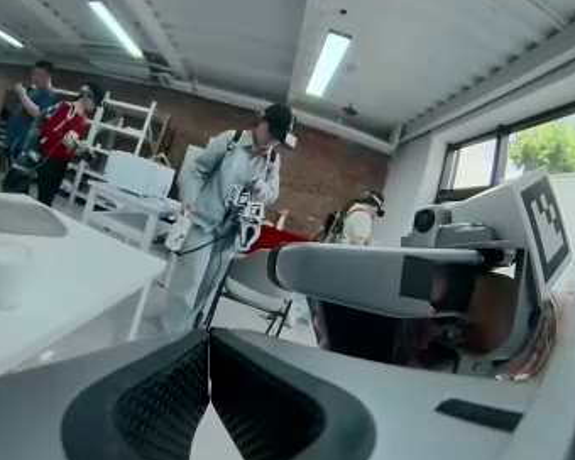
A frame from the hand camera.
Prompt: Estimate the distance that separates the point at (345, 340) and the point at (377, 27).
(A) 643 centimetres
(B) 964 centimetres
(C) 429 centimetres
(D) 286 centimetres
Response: D

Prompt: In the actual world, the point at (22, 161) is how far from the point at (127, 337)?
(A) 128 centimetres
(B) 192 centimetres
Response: B

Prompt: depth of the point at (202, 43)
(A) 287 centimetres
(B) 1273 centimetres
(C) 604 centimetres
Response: A

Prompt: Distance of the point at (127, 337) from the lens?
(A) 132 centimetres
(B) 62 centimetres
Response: B

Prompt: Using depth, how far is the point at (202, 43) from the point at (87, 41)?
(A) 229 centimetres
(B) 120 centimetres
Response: A

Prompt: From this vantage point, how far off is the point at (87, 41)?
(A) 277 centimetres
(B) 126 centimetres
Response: A

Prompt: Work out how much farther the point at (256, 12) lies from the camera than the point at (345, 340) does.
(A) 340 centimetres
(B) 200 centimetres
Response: B

